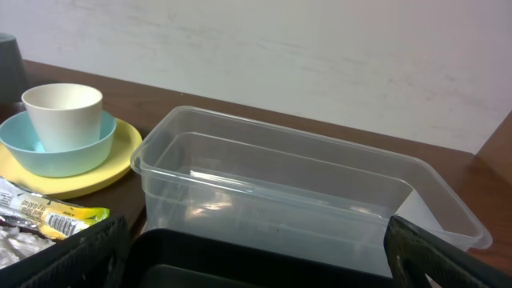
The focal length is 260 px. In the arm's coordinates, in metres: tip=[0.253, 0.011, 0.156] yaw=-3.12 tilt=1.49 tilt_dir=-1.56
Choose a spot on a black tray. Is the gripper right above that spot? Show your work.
Black tray: at (239, 256)
Spot straight below the gripper: below the image
Error right in the image ≈ 0.006 m
Error up in the image ≈ 0.083 m
Image right, in the arm's axes = (cos(yaw), sin(yaw)) = (cos(-3.12), sin(-3.12)) = (-1.000, -0.022)
Image up, in the arm's axes = (-sin(yaw), cos(yaw)) = (0.022, -1.000)
Move = error right * image right + error up * image up = 0.006 * (-1.000, -0.022) + 0.083 * (0.022, -1.000) = (-0.004, -0.083) m
New position = tip + move = (0.253, 0.011) + (-0.004, -0.083) = (0.249, -0.072) m
Length of the move = sqrt((-0.004)^2 + (-0.083)^2) = 0.083 m
Lined up (within 0.02 m)? 0.083 >= 0.02, so no
